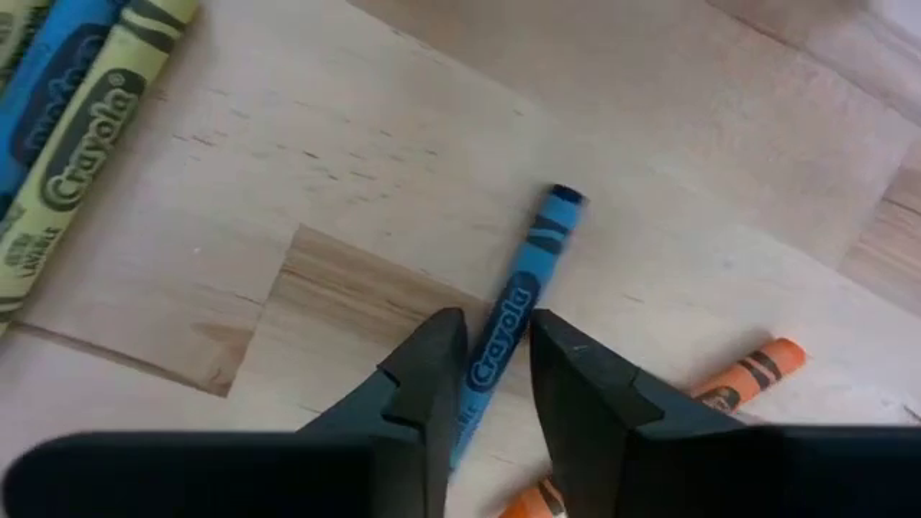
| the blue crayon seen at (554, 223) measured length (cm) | 5.8 |
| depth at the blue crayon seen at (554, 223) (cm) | 10.3 |
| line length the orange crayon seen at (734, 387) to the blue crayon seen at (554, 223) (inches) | 2.5 |
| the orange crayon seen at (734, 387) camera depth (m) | 0.117 |
